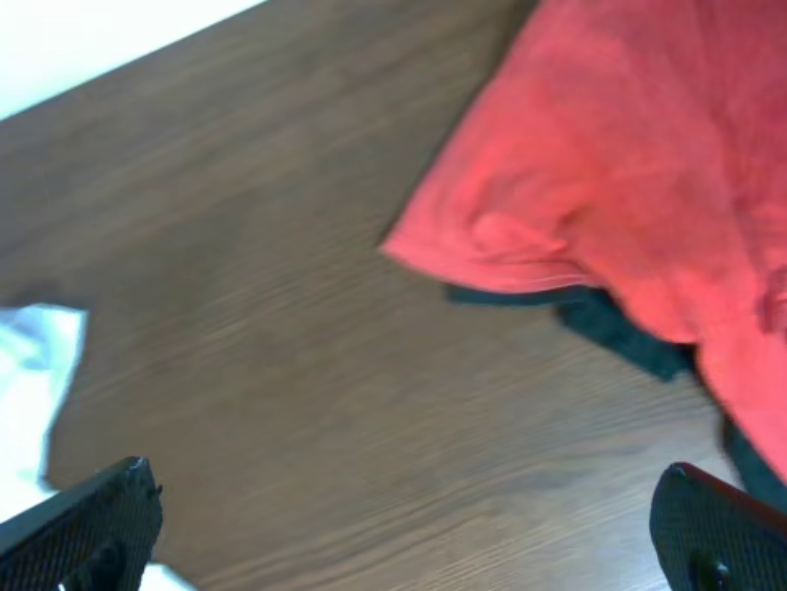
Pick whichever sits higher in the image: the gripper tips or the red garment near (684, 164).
the red garment near (684, 164)
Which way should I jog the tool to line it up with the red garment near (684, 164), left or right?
right
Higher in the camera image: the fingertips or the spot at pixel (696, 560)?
the fingertips
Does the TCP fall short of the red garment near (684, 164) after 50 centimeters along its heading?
no
